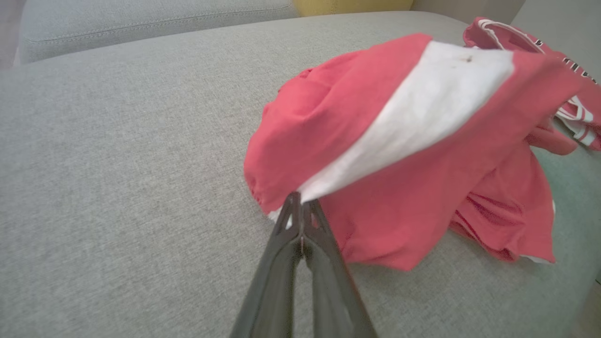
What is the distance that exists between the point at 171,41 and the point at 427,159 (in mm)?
311

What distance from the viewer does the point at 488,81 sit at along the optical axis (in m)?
0.093

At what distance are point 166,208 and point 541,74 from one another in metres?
0.206

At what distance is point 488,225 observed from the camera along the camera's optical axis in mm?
145

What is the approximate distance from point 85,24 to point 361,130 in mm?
527

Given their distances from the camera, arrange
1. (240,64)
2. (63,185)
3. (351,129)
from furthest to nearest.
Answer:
(240,64) → (63,185) → (351,129)

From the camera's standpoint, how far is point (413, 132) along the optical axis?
9.1cm

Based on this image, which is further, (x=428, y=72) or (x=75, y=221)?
(x=75, y=221)

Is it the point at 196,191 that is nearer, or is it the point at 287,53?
the point at 196,191

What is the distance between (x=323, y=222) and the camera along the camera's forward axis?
8.6cm

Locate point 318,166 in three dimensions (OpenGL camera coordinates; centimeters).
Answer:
(0.7, 0.5, -9.6)

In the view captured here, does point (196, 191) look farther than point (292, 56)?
No

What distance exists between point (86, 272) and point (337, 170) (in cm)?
13.4

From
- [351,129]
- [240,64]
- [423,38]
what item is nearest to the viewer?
[351,129]

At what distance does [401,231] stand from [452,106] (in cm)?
5.9

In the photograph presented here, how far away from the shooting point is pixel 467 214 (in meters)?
0.146

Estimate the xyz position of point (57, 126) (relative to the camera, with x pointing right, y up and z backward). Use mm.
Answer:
(-181, 40, -162)

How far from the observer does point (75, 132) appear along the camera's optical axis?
6.29 inches

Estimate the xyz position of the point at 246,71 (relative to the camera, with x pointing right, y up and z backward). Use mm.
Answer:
(-53, 106, -224)

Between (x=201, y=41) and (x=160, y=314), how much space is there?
28.7 centimetres

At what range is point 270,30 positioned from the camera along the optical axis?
1.011ft

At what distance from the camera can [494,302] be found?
0.138 metres

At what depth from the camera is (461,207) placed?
0.147 m
